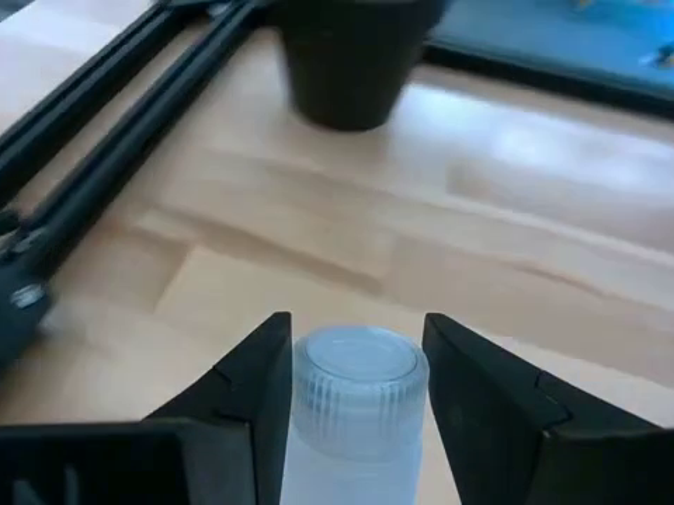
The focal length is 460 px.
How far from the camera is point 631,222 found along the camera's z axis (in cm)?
30.5

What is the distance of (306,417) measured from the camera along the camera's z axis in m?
0.10

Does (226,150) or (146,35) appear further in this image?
(146,35)

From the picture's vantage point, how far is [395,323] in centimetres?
24.0

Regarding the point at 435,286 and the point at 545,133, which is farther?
the point at 545,133

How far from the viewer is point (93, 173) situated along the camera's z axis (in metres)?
0.26

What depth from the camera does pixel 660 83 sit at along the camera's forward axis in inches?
15.07

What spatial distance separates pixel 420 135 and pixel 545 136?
0.324ft

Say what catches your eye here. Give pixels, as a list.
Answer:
- clear-capped bottle (355, 407)

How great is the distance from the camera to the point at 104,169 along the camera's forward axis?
0.853 ft

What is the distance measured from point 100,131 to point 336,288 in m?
0.19

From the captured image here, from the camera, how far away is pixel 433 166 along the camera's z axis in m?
0.32

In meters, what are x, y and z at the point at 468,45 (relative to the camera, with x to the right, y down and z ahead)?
(0.111, -0.177, 0.393)

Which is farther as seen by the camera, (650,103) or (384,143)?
(650,103)

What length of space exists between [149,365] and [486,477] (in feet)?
0.59

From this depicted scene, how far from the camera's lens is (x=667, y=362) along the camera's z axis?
0.799 ft

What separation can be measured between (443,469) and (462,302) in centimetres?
8.9

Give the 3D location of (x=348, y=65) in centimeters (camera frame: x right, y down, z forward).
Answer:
(0.7, -11.4, 27.6)
